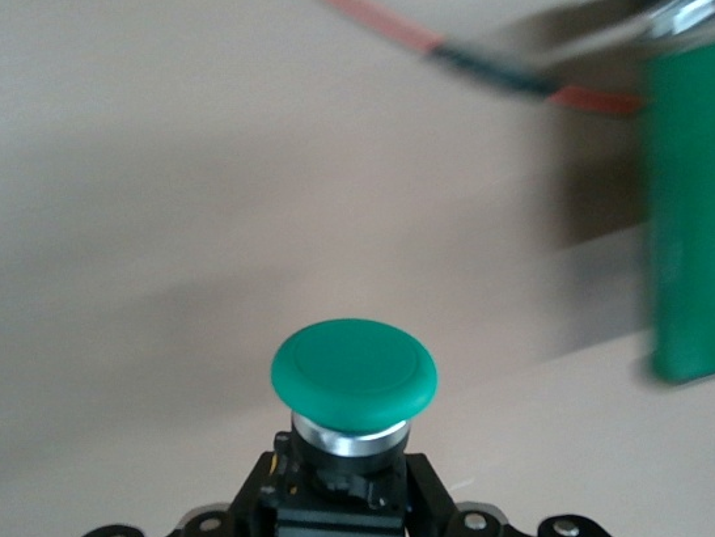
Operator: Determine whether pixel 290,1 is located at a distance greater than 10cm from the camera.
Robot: Yes.
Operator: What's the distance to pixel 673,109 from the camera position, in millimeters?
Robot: 180mm.
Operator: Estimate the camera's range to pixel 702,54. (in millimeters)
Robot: 170mm.
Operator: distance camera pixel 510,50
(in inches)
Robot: 9.0in.
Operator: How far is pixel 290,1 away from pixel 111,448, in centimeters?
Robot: 24.9cm.
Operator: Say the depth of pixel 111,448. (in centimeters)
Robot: 28.6cm.
